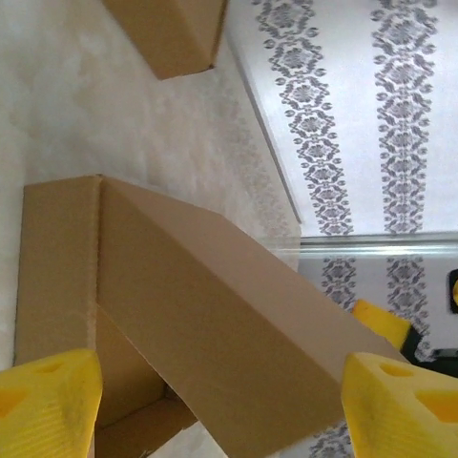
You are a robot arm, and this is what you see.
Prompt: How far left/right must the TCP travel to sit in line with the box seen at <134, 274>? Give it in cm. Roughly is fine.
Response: left: 4

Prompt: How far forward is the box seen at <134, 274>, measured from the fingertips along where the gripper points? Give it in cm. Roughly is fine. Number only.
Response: 7

